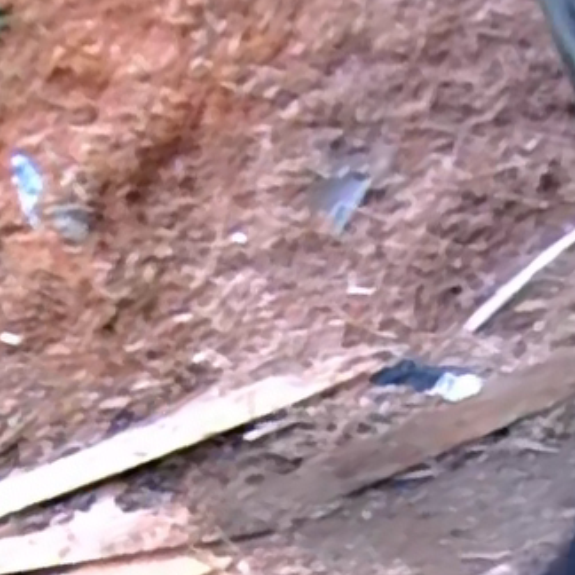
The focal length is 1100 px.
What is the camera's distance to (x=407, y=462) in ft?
2.706

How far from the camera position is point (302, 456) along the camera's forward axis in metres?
0.854

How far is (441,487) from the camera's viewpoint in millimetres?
814

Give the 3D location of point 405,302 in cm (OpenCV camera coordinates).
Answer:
(9.4, 1.3, 91.6)

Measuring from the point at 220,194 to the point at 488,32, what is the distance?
0.253 meters

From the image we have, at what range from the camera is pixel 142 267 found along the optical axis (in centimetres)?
97.2

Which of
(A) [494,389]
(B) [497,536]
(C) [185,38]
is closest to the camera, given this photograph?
(B) [497,536]

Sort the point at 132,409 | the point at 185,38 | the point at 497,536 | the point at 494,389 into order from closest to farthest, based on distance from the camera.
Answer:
1. the point at 497,536
2. the point at 494,389
3. the point at 132,409
4. the point at 185,38

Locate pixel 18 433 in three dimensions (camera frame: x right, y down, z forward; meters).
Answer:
(-0.224, 0.121, 0.900)

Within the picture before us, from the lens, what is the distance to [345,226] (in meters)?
0.934

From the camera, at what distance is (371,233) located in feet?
3.047

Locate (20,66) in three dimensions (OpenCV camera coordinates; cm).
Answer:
(-26.8, -22.1, 111.7)

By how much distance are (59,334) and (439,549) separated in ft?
1.277

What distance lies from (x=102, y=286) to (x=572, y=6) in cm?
59.6

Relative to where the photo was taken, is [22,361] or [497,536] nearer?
[497,536]

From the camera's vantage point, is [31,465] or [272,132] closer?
[31,465]

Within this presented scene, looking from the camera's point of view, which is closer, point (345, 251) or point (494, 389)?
point (494, 389)

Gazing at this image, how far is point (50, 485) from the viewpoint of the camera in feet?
2.814

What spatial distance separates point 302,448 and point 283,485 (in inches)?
1.89

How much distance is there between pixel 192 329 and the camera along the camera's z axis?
3.121 ft

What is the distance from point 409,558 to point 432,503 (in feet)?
0.185

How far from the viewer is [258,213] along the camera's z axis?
0.966 meters

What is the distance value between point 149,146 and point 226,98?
7.9cm
